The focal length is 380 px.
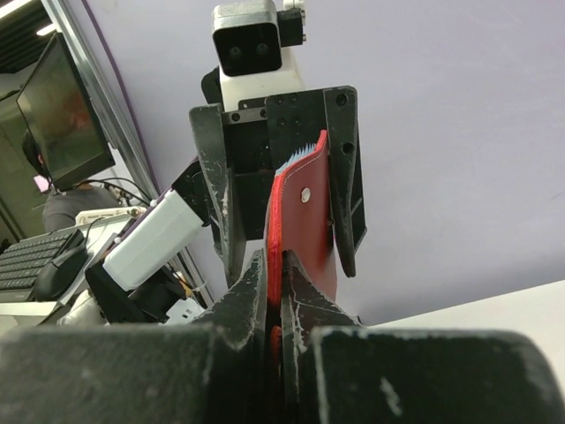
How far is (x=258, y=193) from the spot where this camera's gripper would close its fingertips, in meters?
0.126

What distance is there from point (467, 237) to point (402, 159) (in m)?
0.196

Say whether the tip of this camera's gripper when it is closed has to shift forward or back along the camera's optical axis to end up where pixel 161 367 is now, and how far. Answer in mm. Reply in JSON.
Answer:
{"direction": "back", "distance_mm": 118}

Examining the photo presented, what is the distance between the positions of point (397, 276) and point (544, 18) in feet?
1.606

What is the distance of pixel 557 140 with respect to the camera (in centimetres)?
63.4

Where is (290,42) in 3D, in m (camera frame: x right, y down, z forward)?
(0.005, -0.110, 0.248)

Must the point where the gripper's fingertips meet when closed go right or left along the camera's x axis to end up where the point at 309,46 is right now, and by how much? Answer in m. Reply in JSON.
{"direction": "right", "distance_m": 0.048}

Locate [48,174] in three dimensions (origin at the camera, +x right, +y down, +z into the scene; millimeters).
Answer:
(-481, -77, 778)

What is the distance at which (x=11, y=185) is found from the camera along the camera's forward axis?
4268mm

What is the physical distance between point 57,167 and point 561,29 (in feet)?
2.926

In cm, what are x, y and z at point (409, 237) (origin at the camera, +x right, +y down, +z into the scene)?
(24.3, 4.8, 73.2)

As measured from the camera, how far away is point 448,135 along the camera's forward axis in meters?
0.657

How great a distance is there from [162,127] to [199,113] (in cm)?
51.7

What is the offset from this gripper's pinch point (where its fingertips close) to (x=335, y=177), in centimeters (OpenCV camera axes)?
(3.4, -3.7, 7.8)

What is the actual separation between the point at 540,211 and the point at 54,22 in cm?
91.5

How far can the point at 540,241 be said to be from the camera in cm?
69.7

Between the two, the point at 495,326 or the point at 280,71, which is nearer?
the point at 280,71

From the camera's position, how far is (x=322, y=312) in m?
0.085

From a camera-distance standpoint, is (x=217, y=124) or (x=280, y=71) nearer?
(x=217, y=124)

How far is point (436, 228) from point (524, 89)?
0.270 meters

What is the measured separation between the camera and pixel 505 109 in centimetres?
62.9

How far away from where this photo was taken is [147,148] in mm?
741

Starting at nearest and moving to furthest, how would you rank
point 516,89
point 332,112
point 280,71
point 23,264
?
point 332,112 < point 280,71 < point 516,89 < point 23,264

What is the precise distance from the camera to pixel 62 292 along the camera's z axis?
546 mm

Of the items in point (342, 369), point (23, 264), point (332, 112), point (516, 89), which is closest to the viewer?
point (342, 369)

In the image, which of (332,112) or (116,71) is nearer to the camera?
(332,112)

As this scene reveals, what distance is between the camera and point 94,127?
0.576m
